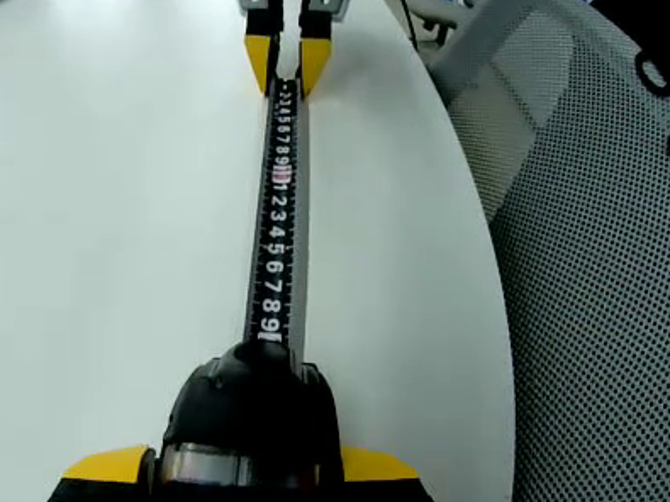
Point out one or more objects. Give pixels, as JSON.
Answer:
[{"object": "case", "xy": [245, 423]}]

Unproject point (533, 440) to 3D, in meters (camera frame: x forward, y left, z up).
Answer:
(0.169, -0.126, -0.105)

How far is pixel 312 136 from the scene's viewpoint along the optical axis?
0.810ft

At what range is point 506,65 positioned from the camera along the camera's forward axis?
0.877 feet

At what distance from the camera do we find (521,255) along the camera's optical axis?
0.229 metres

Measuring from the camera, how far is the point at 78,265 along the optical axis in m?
0.169

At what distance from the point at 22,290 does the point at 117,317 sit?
0.243ft

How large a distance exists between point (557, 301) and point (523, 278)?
0.107 feet

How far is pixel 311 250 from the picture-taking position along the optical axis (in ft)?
0.647

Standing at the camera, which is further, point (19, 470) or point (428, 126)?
point (428, 126)

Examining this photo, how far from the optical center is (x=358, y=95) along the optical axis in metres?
0.284

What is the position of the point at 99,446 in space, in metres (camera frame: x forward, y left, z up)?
(0.123, 0.107, -0.092)

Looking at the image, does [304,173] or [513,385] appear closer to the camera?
[513,385]

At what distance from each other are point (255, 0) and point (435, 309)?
0.248 meters

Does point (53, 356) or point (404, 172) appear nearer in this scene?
point (53, 356)

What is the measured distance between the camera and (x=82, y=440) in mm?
122

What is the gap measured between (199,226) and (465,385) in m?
0.171

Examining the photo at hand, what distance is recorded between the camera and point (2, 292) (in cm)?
14.9
